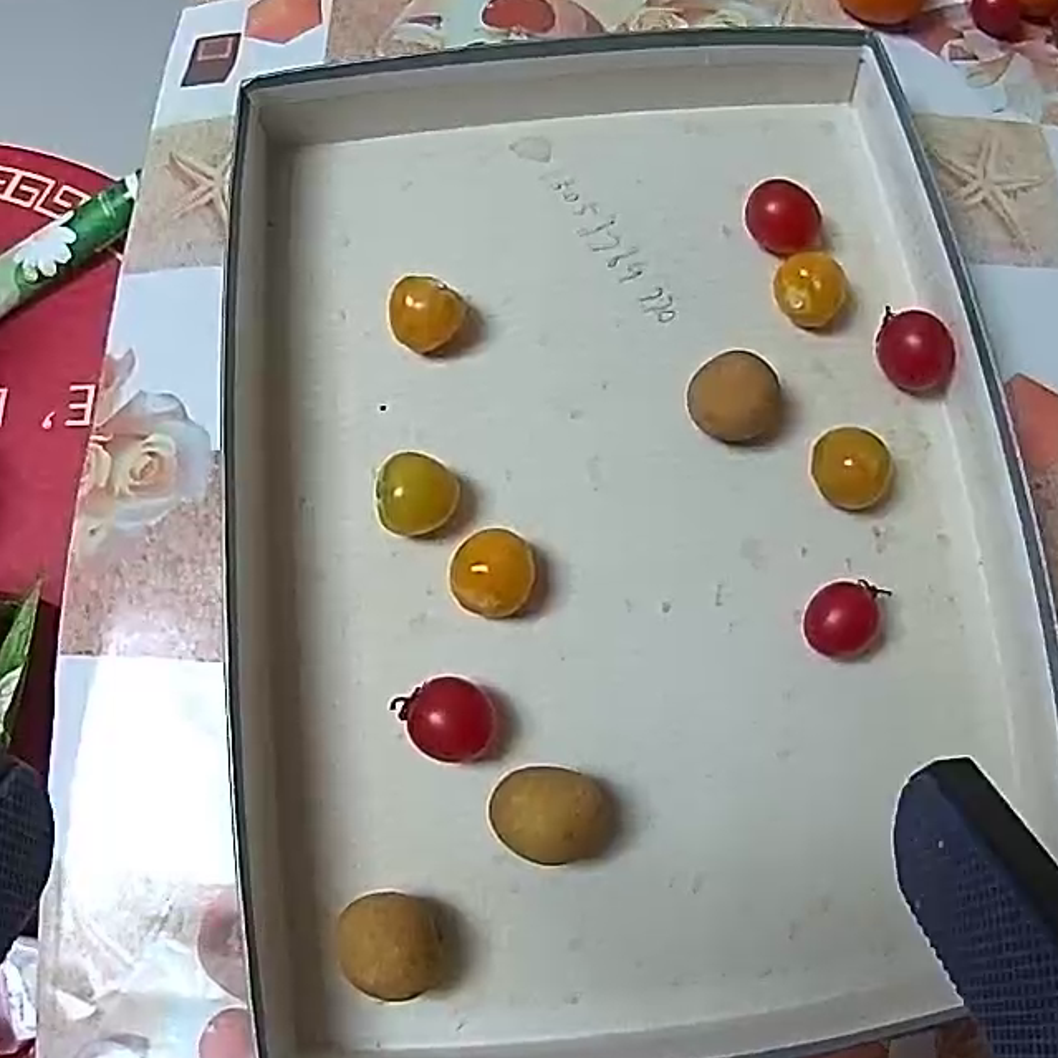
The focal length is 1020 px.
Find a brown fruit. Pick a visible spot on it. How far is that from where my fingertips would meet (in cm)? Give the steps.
Where the fingertips would meet: at (468, 735), depth ≈ 13.1 cm
Brown fruit: at (547, 813), depth ≈ 23.3 cm
Forward = object depth - fingertip depth = 23.3 - 13.1 = 10.2 cm
Right of the fingertips ≈ 1.9 cm
Down from the fingertips ≈ 4.7 cm
Total distance = √(forward² + right² + down²) = √(10.2² + 1.9² + 4.7²) = 11.4 cm
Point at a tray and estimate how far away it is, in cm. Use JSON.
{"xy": [740, 926], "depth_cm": 24.0}
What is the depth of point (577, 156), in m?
0.319
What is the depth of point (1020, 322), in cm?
29.3
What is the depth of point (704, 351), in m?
0.293
